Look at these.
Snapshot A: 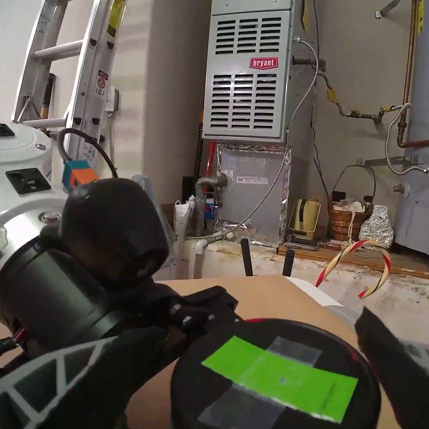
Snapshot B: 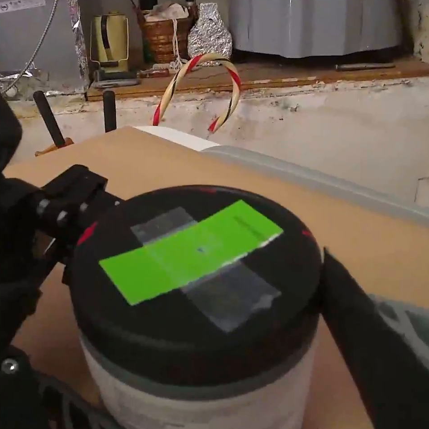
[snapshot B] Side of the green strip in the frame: left.
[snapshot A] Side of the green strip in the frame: right.
